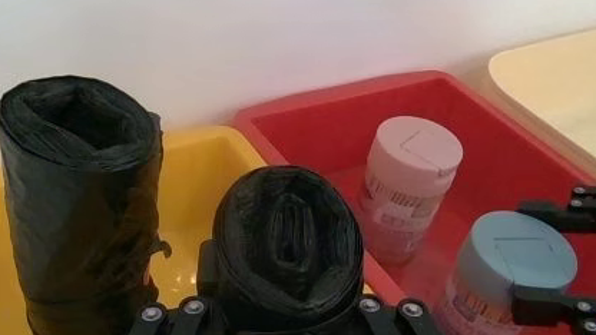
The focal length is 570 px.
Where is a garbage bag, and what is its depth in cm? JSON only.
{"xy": [82, 152], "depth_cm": 16.2}
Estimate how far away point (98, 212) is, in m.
0.170
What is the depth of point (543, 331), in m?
0.347
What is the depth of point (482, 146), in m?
0.413
